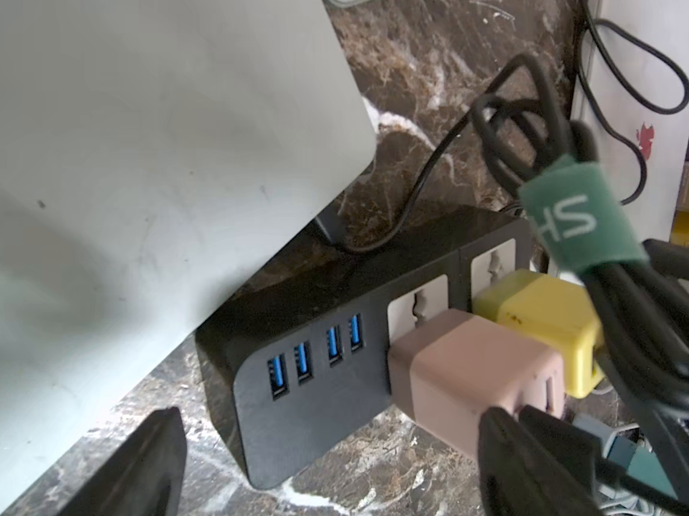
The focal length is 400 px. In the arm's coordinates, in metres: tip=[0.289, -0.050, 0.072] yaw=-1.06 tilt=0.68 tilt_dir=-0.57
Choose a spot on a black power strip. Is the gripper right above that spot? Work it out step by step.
Black power strip: at (302, 404)
Spot straight below the gripper: (263, 365)
Error right in the picture ≈ 0.014 m
Error up in the picture ≈ -0.017 m
Picture right, in the arm's axes = (cos(yaw), sin(yaw)) = (cos(-1.06), sin(-1.06)) = (0.489, -0.872)
Picture up, in the arm's axes = (-sin(yaw), cos(yaw)) = (0.872, 0.489)
Move = error right × picture right + error up × picture up = 0.014 × (0.489, -0.872) + (-0.017) × (0.872, 0.489) = (-0.008, -0.021) m
Goal = tip + move = (0.289, -0.050) + (-0.008, -0.021) = (0.281, -0.071) m
Distance to move = √((-0.008)² + (-0.021)²) = 0.022 m
Lined up (within 0.02 m)? 0.022 ≥ 0.02, so no
